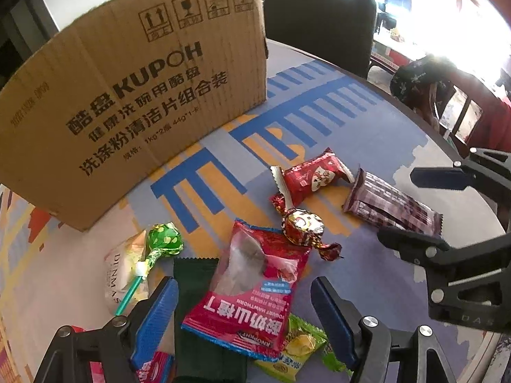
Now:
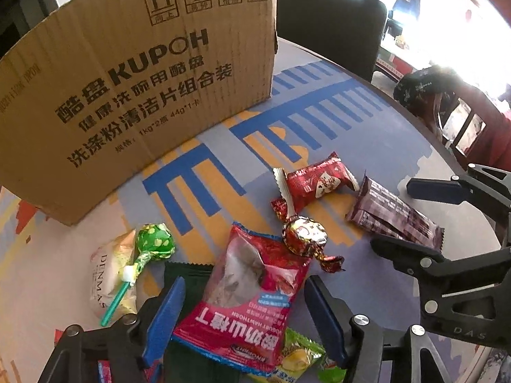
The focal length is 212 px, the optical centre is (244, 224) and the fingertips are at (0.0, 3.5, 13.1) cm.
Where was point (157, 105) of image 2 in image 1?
[160, 115]
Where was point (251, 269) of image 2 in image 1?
[254, 260]
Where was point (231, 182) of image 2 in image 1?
[233, 182]
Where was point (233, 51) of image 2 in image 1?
[226, 60]
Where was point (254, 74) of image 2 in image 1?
[249, 79]
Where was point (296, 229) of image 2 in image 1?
[293, 220]
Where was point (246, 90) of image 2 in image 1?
[242, 95]
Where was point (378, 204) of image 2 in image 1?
[373, 194]
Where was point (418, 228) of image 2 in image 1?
[416, 215]
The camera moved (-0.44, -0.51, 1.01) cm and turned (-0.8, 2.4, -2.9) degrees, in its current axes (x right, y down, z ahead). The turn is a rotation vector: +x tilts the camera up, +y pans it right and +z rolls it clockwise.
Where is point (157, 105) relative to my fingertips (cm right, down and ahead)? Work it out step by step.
Match in image 1: (160, 115)
Lens distortion: too large to triangulate
Depth by eye ≈ 11.8 cm
Right of the camera ≈ -5.9 cm
Down from the camera ≈ -8.0 cm
Offset = (right, down, depth) - fingertips = (-5.9, -8.0, 11.8) - (0.0, 3.5, 13.1) = (-5.9, -11.5, -1.3) cm
Between the fingers? no
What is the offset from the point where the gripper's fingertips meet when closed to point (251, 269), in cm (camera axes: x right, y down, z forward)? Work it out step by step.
Match in image 1: (254, 260)
Lens distortion: small
With the camera's turn undone = (254, 260) rotated by (0.8, -2.4, 2.9) degrees = (243, 257)
Shift in y = 257 - 269 = -12 px
Pixels from centre = 257 - 224 = 33 px
Depth = (focal length × move down - pixels from centre × move ahead) / shift = (212 × (-0.51) - 33 × 1.01) / (-12) = (-108.12 - 33.33) / (-12) = -141.45 / (-12) = 11.8 cm
Right of the camera = (x - centre x) × depth / focal length = (251 - 244) × 11.8 / 212 = 0.4 cm
Down from the camera = (y - centre y) × depth / focal length = (269 - 224) × 11.8 / 212 = 2.5 cm
Offset = (right, down, depth) - fingertips = (0.4, 2.5, 11.8) - (0.0, 3.5, 13.1) = (0.4, -1.0, -1.3) cm
Between the fingers? maybe
